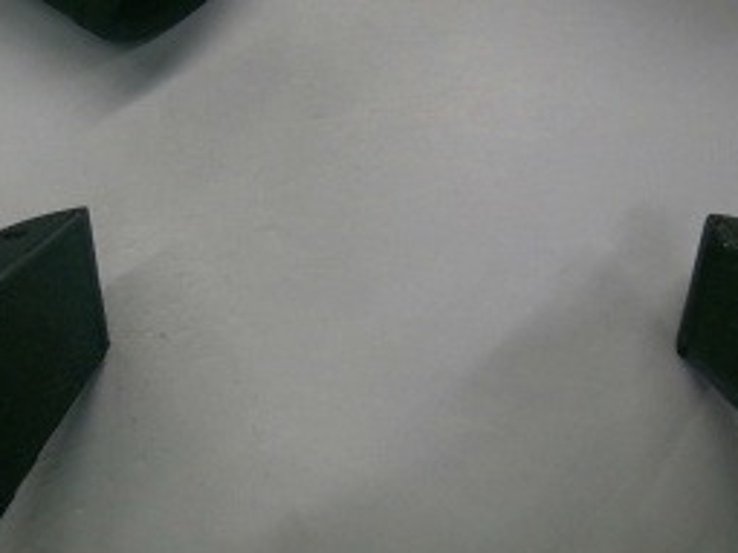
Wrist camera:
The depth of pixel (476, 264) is 0.105 m.
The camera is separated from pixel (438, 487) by 0.091 m.
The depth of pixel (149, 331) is 0.098 m.
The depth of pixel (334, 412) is 0.095 m.
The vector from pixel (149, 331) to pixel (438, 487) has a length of 0.050 m.
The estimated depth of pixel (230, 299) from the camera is 0.101 m.
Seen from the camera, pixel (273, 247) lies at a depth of 0.105 m.
